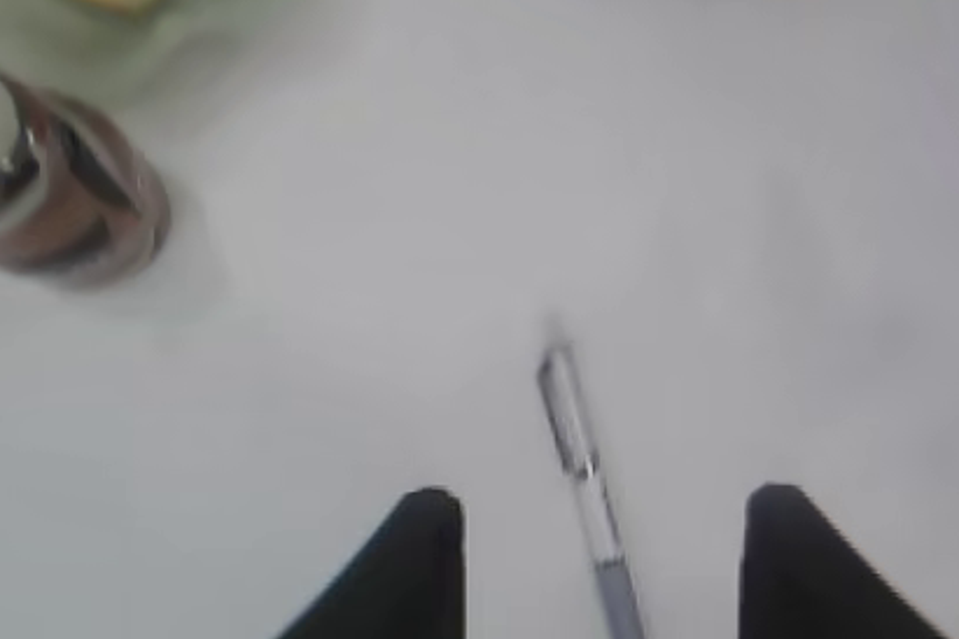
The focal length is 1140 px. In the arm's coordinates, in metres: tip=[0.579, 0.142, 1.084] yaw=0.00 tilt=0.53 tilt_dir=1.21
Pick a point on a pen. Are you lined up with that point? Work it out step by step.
Pen: at (577, 448)
Spot straight below the gripper: (418, 455)
Offset right in the picture ≈ 0.058 m
Offset up in the picture ≈ 0.003 m
Picture right, in the arm's axes = (cos(yaw), sin(yaw)) = (cos(0.00), sin(0.00)) = (1.000, 0.000)
Picture up, in the arm's axes = (-sin(yaw), cos(yaw)) = (0.000, 1.000)
Move = offset right × picture right + offset up × picture up = 0.058 × (1.000, 0.000) + 0.003 × (0.000, 1.000) = (0.058, 0.003) m
Target = tip + move = (0.579, 0.142) + (0.058, 0.003) = (0.637, 0.145) m
Length of the move = √(0.058² + 0.003²) = 0.058 m
Lined up (within 0.02 m)? 0.058 ≥ 0.02, so no
